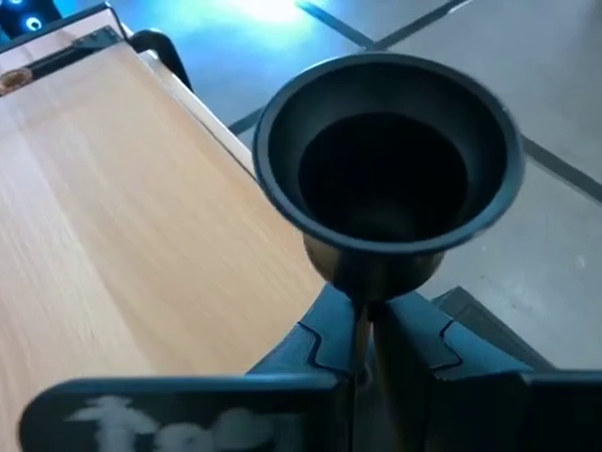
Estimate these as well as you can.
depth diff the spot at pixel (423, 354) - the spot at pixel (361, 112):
-1.0 in
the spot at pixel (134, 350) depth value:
14.6 in
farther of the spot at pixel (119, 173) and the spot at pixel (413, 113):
The spot at pixel (119, 173)
